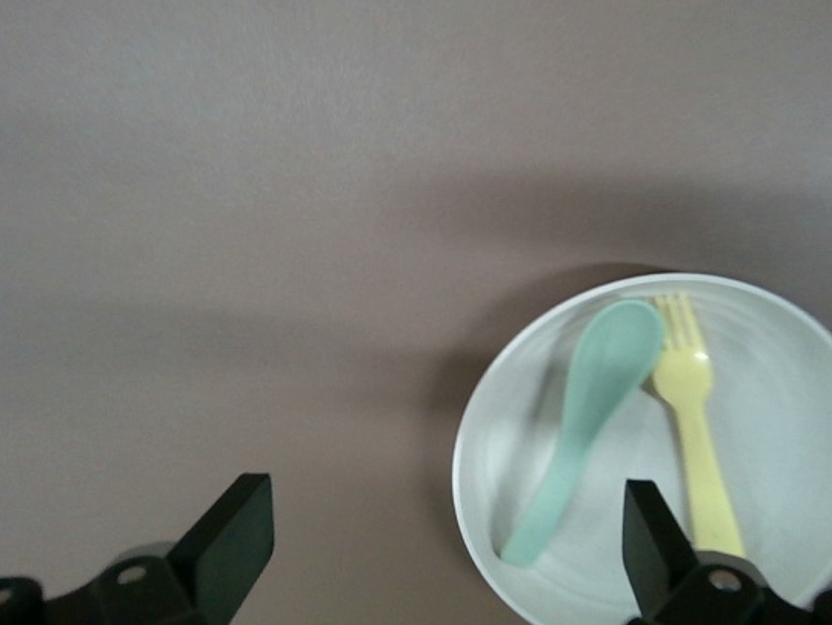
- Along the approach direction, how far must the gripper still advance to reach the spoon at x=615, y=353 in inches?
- 5 inches
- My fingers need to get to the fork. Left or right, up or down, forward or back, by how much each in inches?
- Right 4 inches, up 0 inches, forward 5 inches
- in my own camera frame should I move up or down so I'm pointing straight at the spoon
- Up
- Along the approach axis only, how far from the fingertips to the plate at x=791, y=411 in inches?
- 5 inches
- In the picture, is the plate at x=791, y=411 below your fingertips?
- No
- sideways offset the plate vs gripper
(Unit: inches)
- Right 6 inches
